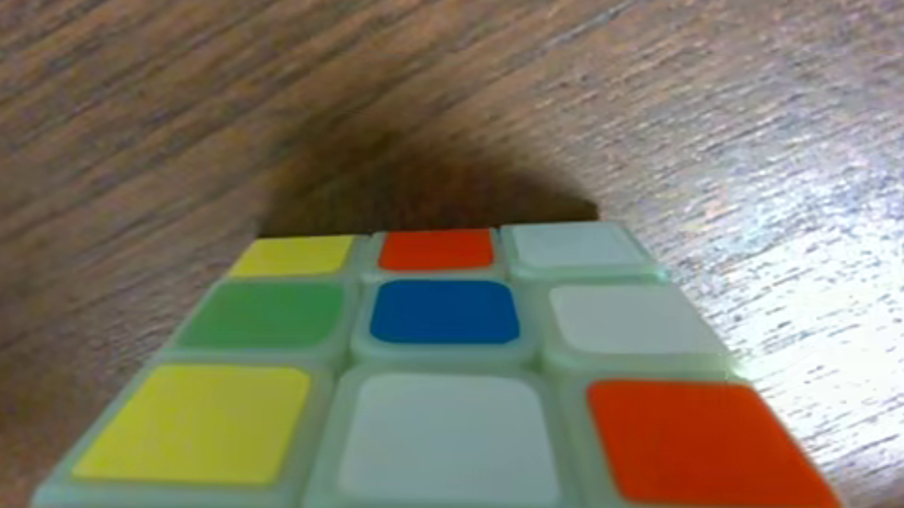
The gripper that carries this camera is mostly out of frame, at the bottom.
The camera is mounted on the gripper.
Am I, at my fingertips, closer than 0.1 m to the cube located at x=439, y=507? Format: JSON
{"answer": true}
